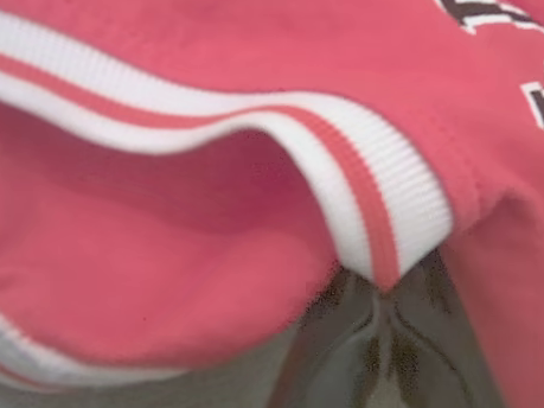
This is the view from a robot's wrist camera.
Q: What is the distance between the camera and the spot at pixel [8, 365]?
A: about 9.6 cm
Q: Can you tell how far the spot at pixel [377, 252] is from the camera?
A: about 7.8 cm
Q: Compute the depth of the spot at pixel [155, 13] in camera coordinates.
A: about 10.4 cm
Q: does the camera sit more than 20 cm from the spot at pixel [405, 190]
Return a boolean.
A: false
